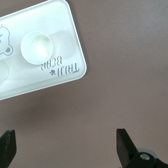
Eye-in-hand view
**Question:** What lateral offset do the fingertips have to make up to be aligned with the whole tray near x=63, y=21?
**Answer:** Around 2.4 centimeters to the left.

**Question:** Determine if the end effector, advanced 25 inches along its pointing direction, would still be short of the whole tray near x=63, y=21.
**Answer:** no

